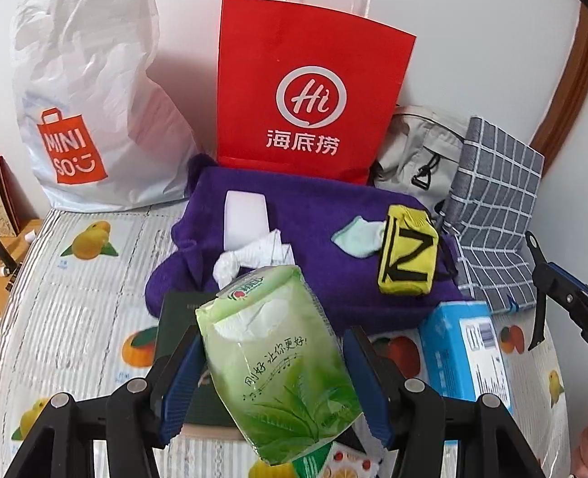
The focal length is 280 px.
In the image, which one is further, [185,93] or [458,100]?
[458,100]

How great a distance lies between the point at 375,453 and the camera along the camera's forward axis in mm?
204

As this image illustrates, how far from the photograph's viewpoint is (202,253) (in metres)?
0.295

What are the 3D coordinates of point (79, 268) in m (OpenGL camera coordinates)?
(-0.260, -0.031, -0.263)

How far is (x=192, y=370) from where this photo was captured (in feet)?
0.292

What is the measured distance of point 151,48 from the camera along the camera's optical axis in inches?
8.02

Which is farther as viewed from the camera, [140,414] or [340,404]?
[340,404]

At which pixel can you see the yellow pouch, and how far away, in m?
[409,256], 0.309 m

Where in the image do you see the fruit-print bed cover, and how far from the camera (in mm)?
(76, 308), 233 mm

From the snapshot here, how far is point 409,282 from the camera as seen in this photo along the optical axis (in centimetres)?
30.5

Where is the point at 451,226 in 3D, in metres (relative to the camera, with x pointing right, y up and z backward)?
(0.243, 0.022, -0.379)

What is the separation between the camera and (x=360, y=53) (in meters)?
0.263

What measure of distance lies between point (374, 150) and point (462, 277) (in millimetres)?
218

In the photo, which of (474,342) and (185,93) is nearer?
(474,342)

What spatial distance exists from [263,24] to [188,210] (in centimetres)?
23.2

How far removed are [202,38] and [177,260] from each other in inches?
12.82

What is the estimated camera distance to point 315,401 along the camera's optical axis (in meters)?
0.094

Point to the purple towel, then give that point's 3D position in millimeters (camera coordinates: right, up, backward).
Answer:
(316, 217), at (31, 30, -386)

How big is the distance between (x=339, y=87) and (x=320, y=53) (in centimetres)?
4.9

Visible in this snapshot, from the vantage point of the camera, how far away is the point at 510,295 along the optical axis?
1.137ft
